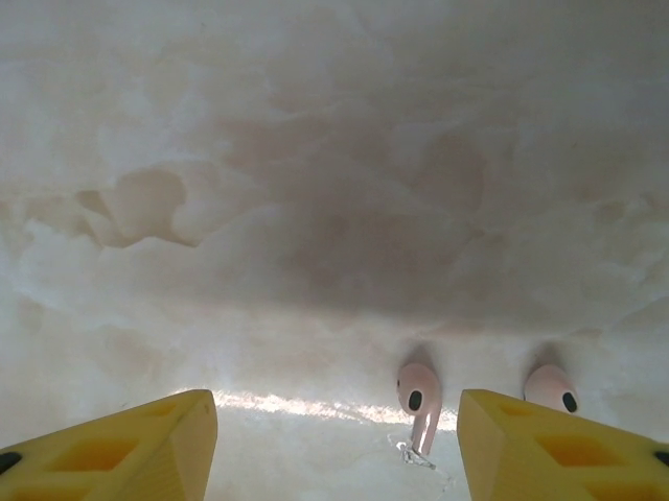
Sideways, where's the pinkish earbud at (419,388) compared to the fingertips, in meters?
For the pinkish earbud at (419,388): 0.025 meters to the right.
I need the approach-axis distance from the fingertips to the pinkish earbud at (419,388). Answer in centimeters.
About 2.5 centimeters.
